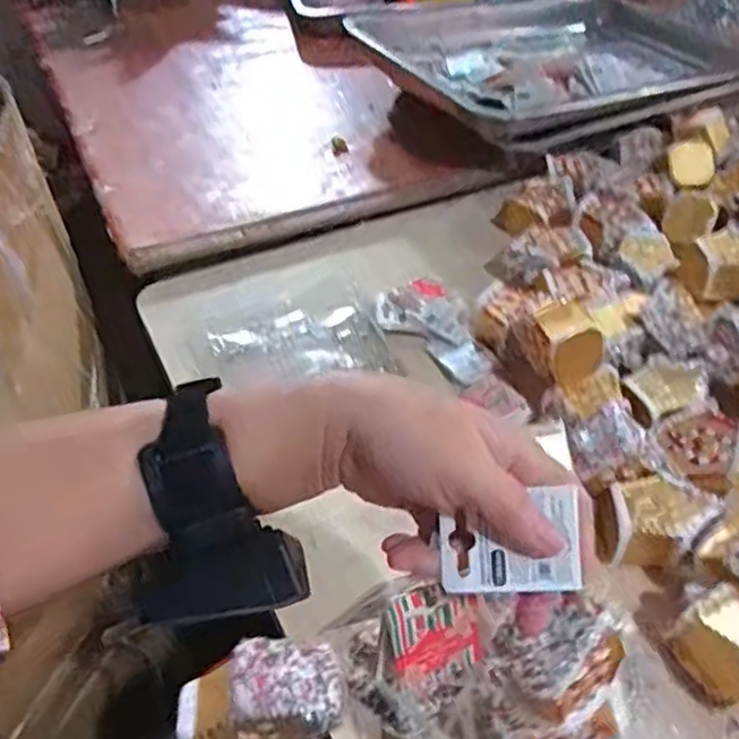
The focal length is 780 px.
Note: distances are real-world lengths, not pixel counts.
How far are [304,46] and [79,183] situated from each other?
444 millimetres

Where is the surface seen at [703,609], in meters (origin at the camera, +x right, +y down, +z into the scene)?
(0.214, 0.154, 0.488)

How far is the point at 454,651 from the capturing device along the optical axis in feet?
1.241

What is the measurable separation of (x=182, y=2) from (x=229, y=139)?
0.490 meters

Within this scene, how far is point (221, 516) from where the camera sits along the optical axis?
338mm

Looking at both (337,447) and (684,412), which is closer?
(337,447)

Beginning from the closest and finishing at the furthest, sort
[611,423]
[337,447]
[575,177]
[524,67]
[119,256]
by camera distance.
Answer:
1. [337,447]
2. [611,423]
3. [119,256]
4. [575,177]
5. [524,67]

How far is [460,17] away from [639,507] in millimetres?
792

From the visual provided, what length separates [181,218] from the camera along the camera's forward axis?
85.5 cm

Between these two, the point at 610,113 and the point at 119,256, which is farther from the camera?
the point at 610,113

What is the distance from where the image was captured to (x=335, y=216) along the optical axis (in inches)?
34.19

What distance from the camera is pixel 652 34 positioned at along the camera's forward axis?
1179mm

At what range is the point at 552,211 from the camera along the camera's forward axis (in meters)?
0.828

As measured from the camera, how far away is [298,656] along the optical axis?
420 millimetres

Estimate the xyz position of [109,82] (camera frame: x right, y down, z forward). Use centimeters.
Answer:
(-36.6, -40.4, 111.1)

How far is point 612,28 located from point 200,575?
111.6cm

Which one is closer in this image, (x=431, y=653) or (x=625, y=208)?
(x=431, y=653)

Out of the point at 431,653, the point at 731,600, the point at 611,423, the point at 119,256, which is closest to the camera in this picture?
the point at 431,653

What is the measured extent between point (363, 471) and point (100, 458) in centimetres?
11.0

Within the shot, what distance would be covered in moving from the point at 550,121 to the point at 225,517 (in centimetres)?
66.1

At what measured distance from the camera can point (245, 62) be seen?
1.169m

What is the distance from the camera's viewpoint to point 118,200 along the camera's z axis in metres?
0.870

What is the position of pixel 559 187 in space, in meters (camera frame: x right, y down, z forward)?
(0.211, -0.201, 0.858)
